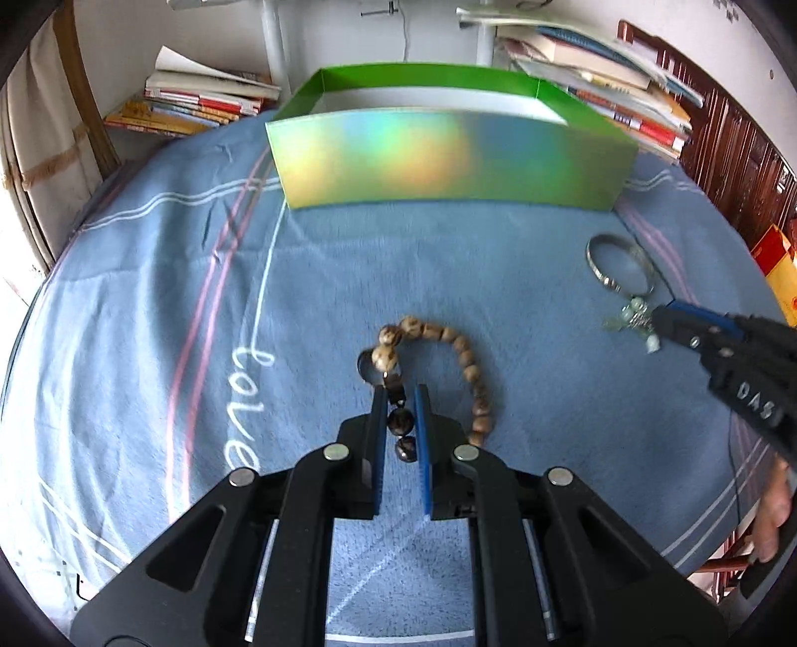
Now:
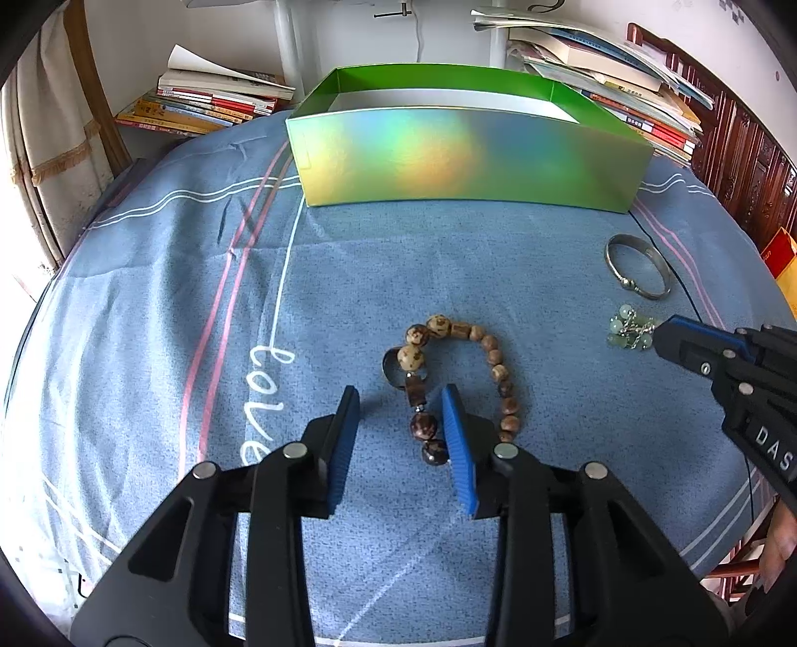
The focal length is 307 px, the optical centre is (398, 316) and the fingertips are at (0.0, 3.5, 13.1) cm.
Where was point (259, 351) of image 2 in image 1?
[241, 353]
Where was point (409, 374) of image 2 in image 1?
[385, 374]
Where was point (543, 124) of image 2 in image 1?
[528, 125]
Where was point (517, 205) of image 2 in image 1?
[499, 205]
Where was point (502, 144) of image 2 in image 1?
[487, 145]
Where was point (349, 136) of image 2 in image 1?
[331, 138]
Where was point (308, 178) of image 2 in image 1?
[289, 182]
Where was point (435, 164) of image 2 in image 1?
[417, 166]
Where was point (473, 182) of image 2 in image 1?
[455, 183]
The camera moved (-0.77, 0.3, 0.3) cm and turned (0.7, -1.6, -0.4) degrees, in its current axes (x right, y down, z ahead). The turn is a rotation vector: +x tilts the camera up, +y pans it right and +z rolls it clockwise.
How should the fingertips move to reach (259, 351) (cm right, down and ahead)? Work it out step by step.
Match in image 1: (241, 353)
Lens distortion: too large to triangulate
Estimated depth ~ 14.5 cm
Right of the camera ~ -7.1 cm
Down from the camera ~ 1.8 cm
From the fingertips = (right, down, depth) - fingertips = (-7.1, 1.8, 14.5) - (0.0, 3.5, 13.1) = (-7.1, -1.7, 1.4) cm
Would closing now pinch that exact spot? no
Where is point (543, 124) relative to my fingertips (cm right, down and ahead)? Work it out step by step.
Match in image 1: (528, 125)
Lens distortion: too large to triangulate
Estimated depth ~ 15.2 cm
Right of the camera ~ 9.3 cm
Down from the camera ~ -12.3 cm
From the fingertips = (right, down, depth) - fingertips = (9.3, -12.3, 15.2) - (0.0, 3.5, 13.1) = (9.3, -15.8, 2.1) cm
Would closing now pinch that exact spot? no
